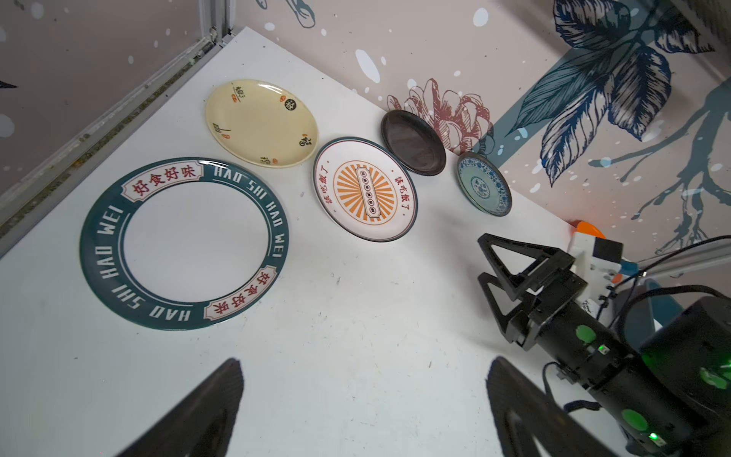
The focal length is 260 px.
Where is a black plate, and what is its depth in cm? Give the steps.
Position in the image: (412, 140)
Edge pixels: (386, 113), (441, 171)
Span in the image = sqrt((441 - 386)**2 + (171 - 113)**2) = 80 px
True span ~ 14.9 cm
Distance = focal length * true span / span in the image = 260 * 14.9 / 80 = 48.4 cm
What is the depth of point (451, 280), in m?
0.413
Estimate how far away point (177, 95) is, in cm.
34.2
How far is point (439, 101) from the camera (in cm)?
51.9
